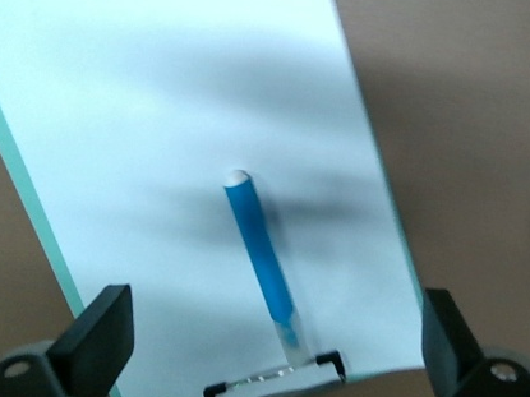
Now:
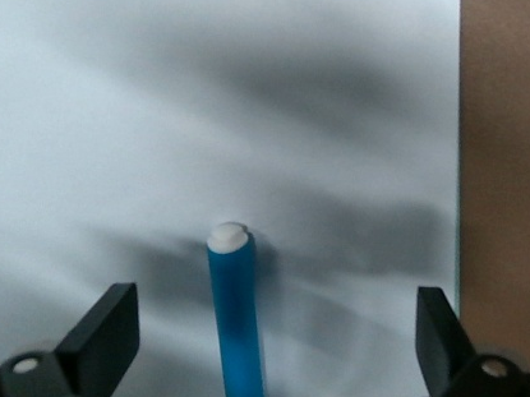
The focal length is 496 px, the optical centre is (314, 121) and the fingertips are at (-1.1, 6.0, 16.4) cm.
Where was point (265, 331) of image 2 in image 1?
[275, 241]
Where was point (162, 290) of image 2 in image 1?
[203, 222]
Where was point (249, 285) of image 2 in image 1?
[257, 207]
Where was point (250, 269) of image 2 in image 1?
[254, 196]
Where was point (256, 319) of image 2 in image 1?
[268, 235]
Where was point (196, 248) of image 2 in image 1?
[218, 190]
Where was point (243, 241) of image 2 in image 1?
[245, 178]
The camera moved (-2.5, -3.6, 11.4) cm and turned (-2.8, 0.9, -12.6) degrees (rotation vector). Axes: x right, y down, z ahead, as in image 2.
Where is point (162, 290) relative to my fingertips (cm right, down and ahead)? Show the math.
Match in image 1: (203, 222)
Lens distortion: small
Without the rotation = (203, 222) rotated by (2.8, -0.9, 12.6) degrees = (179, 170)
Parallax in y = 170 - 290 = -120 px
Pixels from centre = 170 - 121 = 49 px
Depth = (focal length * move down - pixels from centre * move ahead) / parallax = (496 * (-3.6) - 49 * 11.4) / (-120) = (-1785.6 - 558.6) / (-120) = -2344.2 / (-120) = 19.5 cm
Right of the camera = (x - centre x) * depth / focal length = (162 - 314) * 19.5 / 496 = -6.0 cm
Down from the camera = (y - centre y) * depth / focal length = (290 - 121) * 19.5 / 496 = 6.6 cm
Offset = (right, down, depth) - fingertips = (-6.0, 6.6, 19.5) - (-1.1, 6.0, 16.4) = (-4.9, 0.6, 3.1) cm
Between the fingers? no
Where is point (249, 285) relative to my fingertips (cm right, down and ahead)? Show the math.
Match in image 1: (257, 207)
Lens distortion: small
Without the rotation = (257, 207) rotated by (2.8, -0.9, 12.6) degrees = (235, 167)
Parallax in y = 167 - 285 = -118 px
Pixels from centre = 167 - 121 = 46 px
Depth = (focal length * move down - pixels from centre * move ahead) / parallax = (496 * (-3.6) - 46 * 11.4) / (-118) = (-1785.6 - 524.4) / (-118) = -2310 / (-118) = 19.6 cm
Right of the camera = (x - centre x) * depth / focal length = (249 - 314) * 19.6 / 496 = -2.6 cm
Down from the camera = (y - centre y) * depth / focal length = (285 - 121) * 19.6 / 496 = 6.5 cm
Offset = (right, down, depth) - fingertips = (-2.6, 6.5, 19.6) - (-1.1, 6.0, 16.4) = (-1.5, 0.5, 3.2) cm
Between the fingers? no
